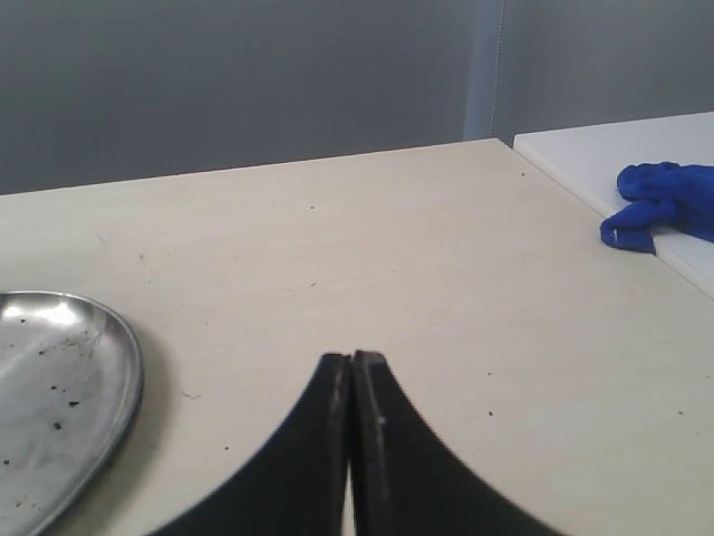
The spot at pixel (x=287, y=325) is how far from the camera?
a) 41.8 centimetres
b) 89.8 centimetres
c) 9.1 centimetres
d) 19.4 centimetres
a
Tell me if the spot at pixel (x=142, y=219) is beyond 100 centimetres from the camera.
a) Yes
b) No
b
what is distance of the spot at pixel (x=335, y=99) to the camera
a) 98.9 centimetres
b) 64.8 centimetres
a
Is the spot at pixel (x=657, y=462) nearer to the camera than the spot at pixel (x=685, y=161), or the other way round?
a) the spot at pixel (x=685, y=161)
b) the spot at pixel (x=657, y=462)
b
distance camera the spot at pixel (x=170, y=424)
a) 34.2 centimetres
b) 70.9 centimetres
a
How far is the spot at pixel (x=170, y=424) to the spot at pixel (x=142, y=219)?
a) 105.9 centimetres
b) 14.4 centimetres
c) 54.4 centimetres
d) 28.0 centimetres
d
